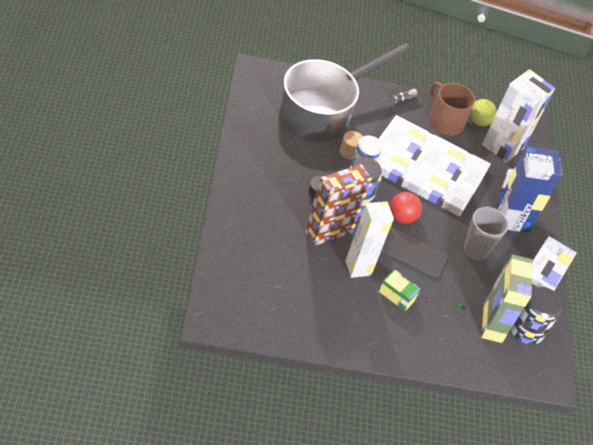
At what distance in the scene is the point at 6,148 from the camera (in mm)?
3021

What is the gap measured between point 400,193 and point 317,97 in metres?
0.358

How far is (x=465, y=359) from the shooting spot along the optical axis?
6.424 feet

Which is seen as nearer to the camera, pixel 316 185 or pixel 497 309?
pixel 497 309

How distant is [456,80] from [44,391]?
1842 millimetres

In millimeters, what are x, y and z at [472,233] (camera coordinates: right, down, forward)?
(367, 24, 2064)

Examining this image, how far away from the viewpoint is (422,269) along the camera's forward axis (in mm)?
2067

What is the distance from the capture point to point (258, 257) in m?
2.026

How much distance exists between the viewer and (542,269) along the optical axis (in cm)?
203.3

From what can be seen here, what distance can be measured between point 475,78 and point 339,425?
1.514m

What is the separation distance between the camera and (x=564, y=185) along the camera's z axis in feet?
10.896

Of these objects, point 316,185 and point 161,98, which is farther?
point 161,98

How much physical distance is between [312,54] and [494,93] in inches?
26.18

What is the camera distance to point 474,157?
2272 mm

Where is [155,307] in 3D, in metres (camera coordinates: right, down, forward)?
(-0.394, 0.237, 2.764)

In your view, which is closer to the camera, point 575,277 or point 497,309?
point 497,309

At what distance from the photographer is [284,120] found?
2.257m

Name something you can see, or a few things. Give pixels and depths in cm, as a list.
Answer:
- pot (324, 96): 234.0 cm
- box (529, 187): 207.1 cm
